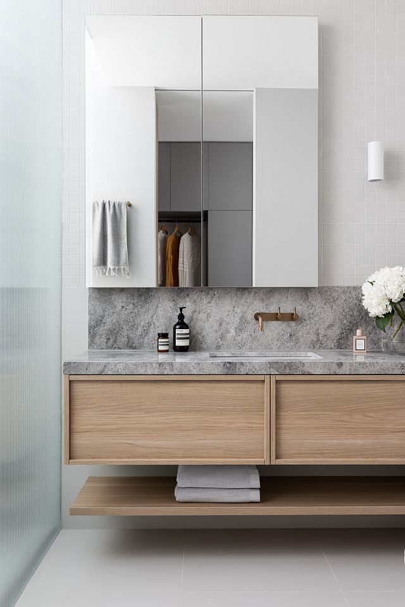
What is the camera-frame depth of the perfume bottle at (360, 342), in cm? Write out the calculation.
Edges: (359, 328), (359, 353)
Real span parallel to the image plane ≈ 11.1 cm
Span in pixels = 353 − 328 = 25 px
Focal length ≈ 510 px
Depth = focal length × real span ÷ span in pixels = 510 × 11.1 ÷ 25 = 226.4 cm
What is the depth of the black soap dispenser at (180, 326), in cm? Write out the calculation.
Edges: (181, 306), (181, 352)
Real span parallel to the image plane ≈ 20.7 cm
Span in pixels = 352 − 306 = 46 px
Depth = focal length × real span ÷ span in pixels = 510 × 20.7 ÷ 46 = 229.5 cm
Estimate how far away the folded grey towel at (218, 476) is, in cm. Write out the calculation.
Edges: (176, 476), (259, 476)
Real span parallel to the image plane ≈ 33.1 cm
Span in pixels = 259 − 176 = 83 px
Depth = focal length × real span ÷ span in pixels = 510 × 33.1 ÷ 83 = 203.4 cm
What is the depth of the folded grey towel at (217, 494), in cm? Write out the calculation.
Edges: (174, 494), (260, 497)
Real span parallel to the image plane ≈ 34.1 cm
Span in pixels = √((260 − 174)² + (497 − 494)²) = 86 px
Depth = focal length × real span ÷ span in pixels = 510 × 34.1 ÷ 86 = 202.2 cm
